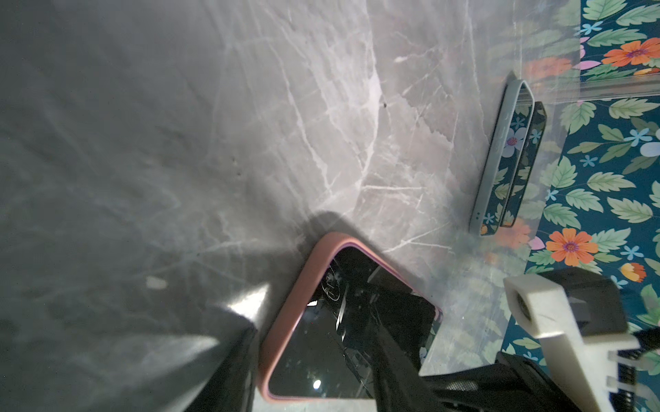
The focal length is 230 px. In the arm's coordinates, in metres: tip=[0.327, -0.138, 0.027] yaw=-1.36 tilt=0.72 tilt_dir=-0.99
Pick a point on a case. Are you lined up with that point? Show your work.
Case: pixel (295, 313)
Spot straight below the gripper: (305, 331)
Error right in the picture ≈ -0.004 m
Error up in the picture ≈ 0.009 m
Picture right, in the arm's axes = (cos(yaw), sin(yaw)) = (cos(-1.36), sin(-1.36)) = (0.209, -0.978)
Picture up, in the arm's axes = (-sin(yaw), cos(yaw)) = (0.978, 0.209)
Move = error right × picture right + error up × picture up = -0.004 × (0.209, -0.978) + 0.009 × (0.978, 0.209) = (0.008, 0.006) m
Target = tip + move = (0.327, -0.138) + (0.008, 0.006) = (0.335, -0.132) m
Distance to move = √(0.008² + 0.006²) = 0.010 m
Lined up (within 0.02 m)? 0.010 < 0.02, so yes
